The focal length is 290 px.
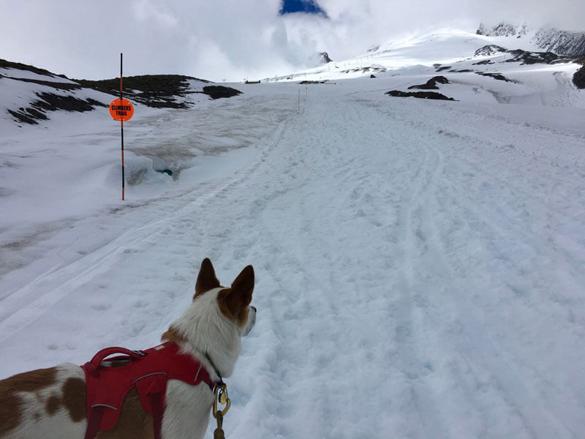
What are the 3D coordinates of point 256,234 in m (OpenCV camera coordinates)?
(-0.72, 0.30, 5.86)

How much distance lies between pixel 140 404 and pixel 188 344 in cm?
41

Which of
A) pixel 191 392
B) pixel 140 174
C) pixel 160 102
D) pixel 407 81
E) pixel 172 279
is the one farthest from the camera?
pixel 407 81

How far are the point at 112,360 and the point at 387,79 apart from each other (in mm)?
67464

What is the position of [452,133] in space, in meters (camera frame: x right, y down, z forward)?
(7.28, -3.92, 13.45)

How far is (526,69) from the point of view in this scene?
65.1 metres

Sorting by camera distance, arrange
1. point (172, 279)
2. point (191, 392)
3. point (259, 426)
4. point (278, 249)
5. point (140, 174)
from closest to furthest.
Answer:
point (191, 392) < point (259, 426) < point (172, 279) < point (278, 249) < point (140, 174)

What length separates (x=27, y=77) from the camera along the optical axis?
18.6m

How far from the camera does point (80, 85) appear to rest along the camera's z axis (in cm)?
2073

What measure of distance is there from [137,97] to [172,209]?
23.4 m

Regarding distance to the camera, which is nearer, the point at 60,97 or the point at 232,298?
the point at 232,298

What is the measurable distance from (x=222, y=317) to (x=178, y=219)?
4700 mm

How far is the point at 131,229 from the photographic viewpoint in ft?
19.2

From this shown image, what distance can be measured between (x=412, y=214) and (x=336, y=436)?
4.75 m

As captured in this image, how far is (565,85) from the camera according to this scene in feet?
151

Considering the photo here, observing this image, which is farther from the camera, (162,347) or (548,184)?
(548,184)

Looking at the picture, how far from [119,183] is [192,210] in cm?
293

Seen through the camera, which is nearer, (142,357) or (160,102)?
(142,357)

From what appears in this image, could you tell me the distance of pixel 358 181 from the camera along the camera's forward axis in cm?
843

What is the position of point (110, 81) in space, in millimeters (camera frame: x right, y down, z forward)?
(-21852, -16576, 35469)

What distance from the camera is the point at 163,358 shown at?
1.91m

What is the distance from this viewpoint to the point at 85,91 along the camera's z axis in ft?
64.6

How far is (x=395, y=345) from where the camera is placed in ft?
10.7
